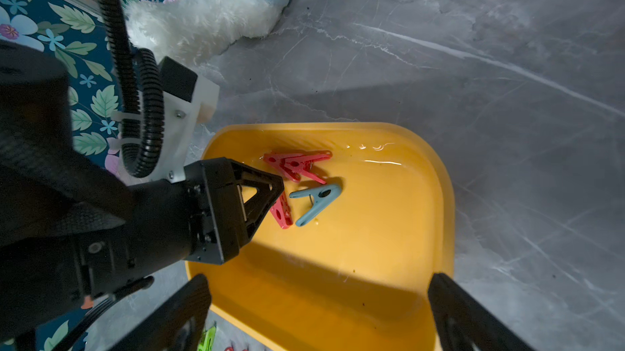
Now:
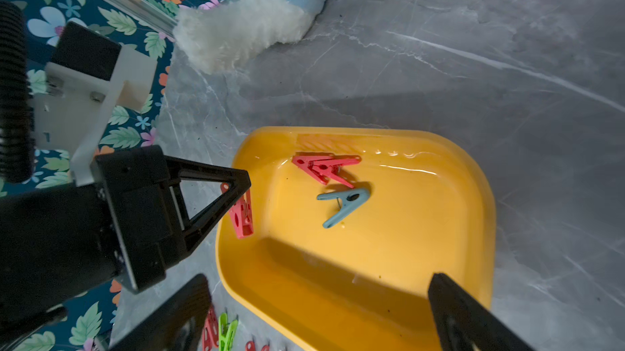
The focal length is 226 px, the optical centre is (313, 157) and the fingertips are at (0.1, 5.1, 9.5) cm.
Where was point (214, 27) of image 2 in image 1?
[171, 22]
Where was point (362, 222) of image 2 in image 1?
[335, 217]
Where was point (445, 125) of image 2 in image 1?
[410, 116]
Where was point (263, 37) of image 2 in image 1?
[227, 32]
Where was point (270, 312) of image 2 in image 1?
[244, 317]
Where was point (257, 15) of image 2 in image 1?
[218, 9]
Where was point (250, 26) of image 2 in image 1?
[211, 20]
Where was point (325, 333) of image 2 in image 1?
[298, 333]
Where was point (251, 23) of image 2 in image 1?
[212, 17]
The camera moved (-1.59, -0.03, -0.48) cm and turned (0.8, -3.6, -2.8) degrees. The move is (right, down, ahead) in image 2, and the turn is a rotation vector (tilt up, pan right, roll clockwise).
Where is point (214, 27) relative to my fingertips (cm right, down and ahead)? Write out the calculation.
Same point in image 1: (171, 22)
Lens distortion: small
Corrected for the turn = (171, 22) rotated by (-0.8, 3.6, 2.8) degrees = (197, 25)
Disparity in x = 197 − 214 = -17 px
Pixels from centre = 197 − 313 = -116 px
Depth = (focal length × move right − pixels from centre × move ahead) / disparity = (226 × (-1.59) − (-116) × (-0.48)) / (-17) = (-359.34 − 55.68) / (-17) = -415.02 / (-17) = 24.4 cm
Right of the camera ≈ -10.7 cm
Down from the camera ≈ -13.2 cm
Offset = (right, down, depth) − fingertips = (-10.7, -13.2, 24.4) − (0.1, 5.1, 9.5) = (-10.8, -18.3, 14.9) cm
Between the fingers? no
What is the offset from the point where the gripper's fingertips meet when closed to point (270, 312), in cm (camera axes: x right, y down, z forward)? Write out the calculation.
Same point in image 1: (244, 317)
Lens distortion: small
Corrected for the turn = (244, 317) rotated by (-0.8, 3.6, 2.8) degrees = (251, 316)
Disparity in x = 251 − 270 = -19 px
Pixels from centre = 251 − 313 = -62 px
Depth = (focal length × move right − pixels from centre × move ahead) / disparity = (226 × (-1.59) − (-62) × (-0.48)) / (-19) = (-359.34 − 29.76) / (-19) = -389.1 / (-19) = 20.5 cm
Right of the camera ≈ -3.9 cm
Down from the camera ≈ 13.1 cm
Offset = (right, down, depth) − fingertips = (-3.9, 13.1, 20.5) − (0.1, 5.1, 9.5) = (-4.0, 8.0, 11.0) cm
Between the fingers? no
